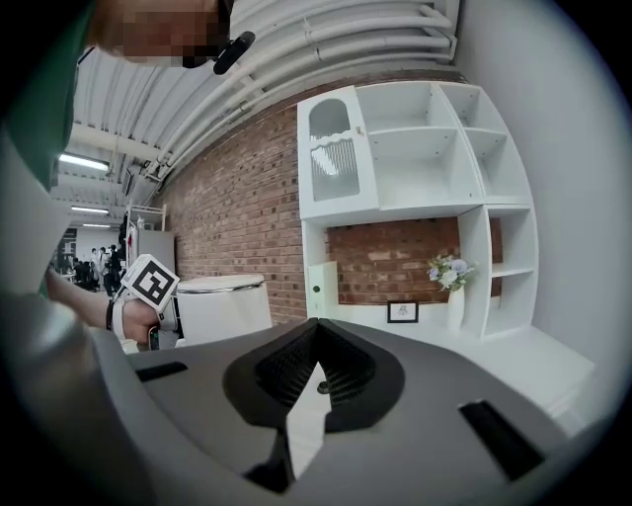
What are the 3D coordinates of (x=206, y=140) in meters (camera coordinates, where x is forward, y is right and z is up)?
(1.410, -1.438, 1.354)

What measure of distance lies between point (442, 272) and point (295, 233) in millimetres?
835

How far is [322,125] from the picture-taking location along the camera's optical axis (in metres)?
0.566

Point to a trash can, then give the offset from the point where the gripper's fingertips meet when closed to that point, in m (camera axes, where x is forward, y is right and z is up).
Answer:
(222, 306), offset (0.058, -0.116, -0.025)

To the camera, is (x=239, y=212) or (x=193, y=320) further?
(x=239, y=212)

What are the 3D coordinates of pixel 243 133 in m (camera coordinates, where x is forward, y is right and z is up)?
(1.224, -0.774, 1.153)

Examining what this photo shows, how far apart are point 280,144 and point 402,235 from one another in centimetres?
110.8

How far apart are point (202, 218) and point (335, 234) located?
1498mm

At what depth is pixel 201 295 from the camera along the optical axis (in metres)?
0.154

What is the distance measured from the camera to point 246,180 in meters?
1.160

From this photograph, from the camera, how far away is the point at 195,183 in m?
1.528

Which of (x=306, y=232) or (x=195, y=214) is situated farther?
(x=195, y=214)

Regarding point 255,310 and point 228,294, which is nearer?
point 228,294

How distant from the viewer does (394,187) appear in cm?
69.2

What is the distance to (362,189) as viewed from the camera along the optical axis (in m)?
0.500

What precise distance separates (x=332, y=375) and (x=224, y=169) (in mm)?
1784

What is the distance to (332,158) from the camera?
0.550 meters

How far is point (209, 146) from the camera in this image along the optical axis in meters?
1.462
